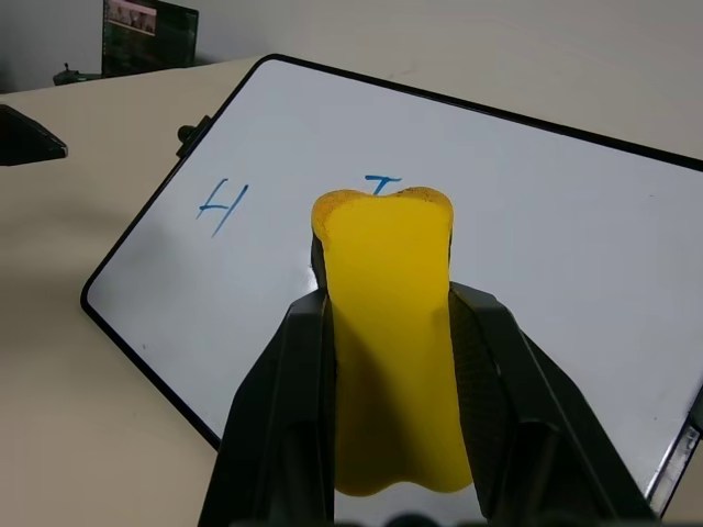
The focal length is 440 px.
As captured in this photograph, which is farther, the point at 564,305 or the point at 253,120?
the point at 253,120

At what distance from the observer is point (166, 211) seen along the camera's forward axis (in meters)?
0.26

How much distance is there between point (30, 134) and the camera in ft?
0.66

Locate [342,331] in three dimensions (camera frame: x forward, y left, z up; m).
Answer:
(0.092, 0.001, -0.014)

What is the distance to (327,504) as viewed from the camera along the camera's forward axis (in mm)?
68

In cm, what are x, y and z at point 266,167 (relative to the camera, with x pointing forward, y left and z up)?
(24.3, 4.4, 5.4)

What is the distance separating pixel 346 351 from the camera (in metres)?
0.09

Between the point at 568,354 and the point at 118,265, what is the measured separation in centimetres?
23.9

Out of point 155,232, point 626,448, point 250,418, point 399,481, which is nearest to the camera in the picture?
point 250,418

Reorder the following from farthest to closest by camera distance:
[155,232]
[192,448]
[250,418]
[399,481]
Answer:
[155,232] → [192,448] → [399,481] → [250,418]

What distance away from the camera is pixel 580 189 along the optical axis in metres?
0.18

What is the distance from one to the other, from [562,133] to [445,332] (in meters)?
0.14

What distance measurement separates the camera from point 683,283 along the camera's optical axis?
0.509 feet

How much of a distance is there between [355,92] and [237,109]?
0.259 ft

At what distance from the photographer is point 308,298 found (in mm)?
93

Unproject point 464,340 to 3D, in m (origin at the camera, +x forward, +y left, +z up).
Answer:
(0.085, -0.023, -0.015)

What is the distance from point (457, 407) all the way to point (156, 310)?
0.615 feet

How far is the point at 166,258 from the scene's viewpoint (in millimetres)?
243

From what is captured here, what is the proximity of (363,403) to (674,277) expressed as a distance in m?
0.14

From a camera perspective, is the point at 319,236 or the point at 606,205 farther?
the point at 606,205

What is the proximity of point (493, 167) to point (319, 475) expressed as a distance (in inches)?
6.63

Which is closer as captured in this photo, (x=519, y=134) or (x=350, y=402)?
(x=350, y=402)

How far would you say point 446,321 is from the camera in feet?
0.31
